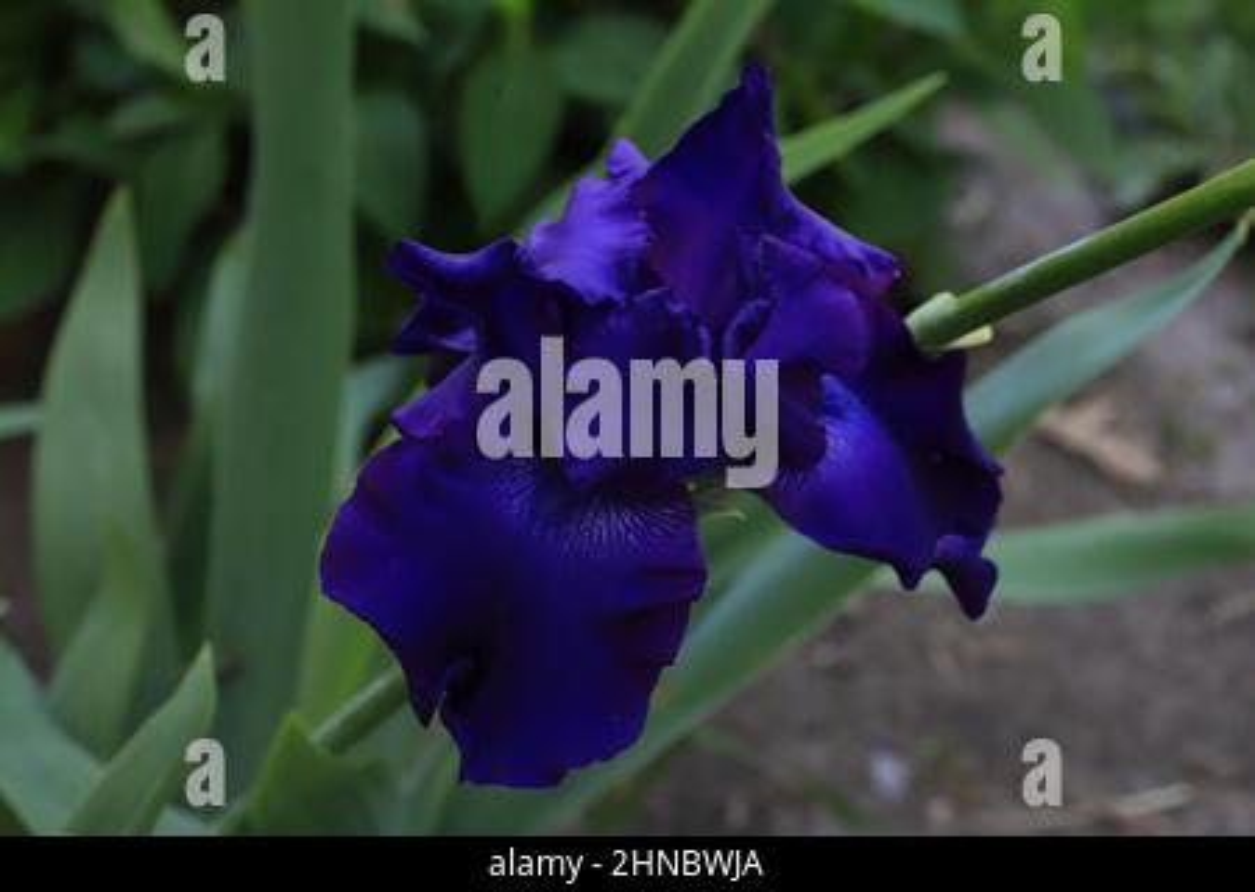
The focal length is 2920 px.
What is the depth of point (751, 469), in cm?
47.6
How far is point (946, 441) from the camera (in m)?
0.495
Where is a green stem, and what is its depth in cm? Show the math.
Location: (363, 712)
Endpoints: (324, 745), (402, 678)
Size in the image = √((402 - 324)² + (745 - 678)²) = 103 px
Physical size ≈ 1.9 cm
Distance from the camera = focal length · physical size / size in the image = 2920 · 1.9 / 103 = 53.9 cm
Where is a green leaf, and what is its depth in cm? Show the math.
Location: (765, 625)
Endpoints: (447, 826), (1234, 246)
Size in the image = √((1234 - 447)² + (826 - 246)²) = 978 px
Physical size ≈ 22.3 cm
Distance from the camera = focal length · physical size / size in the image = 2920 · 22.3 / 978 = 66.6 cm
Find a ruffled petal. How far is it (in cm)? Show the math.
Location: (517, 603)
Endpoints: (344, 505), (653, 681)
Size in the image = √((653 - 344)² + (681 - 505)²) = 356 px
Physical size ≈ 5.7 cm
Distance from the camera = focal length · physical size / size in the image = 2920 · 5.7 / 356 = 46.8 cm
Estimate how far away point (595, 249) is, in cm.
47.5
